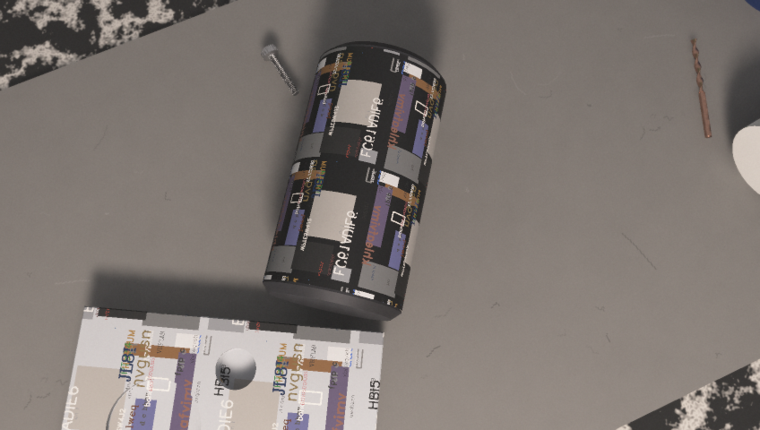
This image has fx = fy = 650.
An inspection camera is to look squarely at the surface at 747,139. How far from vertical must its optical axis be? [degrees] ~90 deg
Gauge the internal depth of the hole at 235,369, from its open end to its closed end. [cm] ~0.8 cm
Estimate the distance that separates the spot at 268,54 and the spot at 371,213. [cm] ~13.1 cm
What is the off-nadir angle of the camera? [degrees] ~13 deg
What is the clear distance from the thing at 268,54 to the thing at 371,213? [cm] ~2.0 cm
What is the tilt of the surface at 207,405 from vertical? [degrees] ~90 deg
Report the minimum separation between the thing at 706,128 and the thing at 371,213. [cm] ~14.9 cm
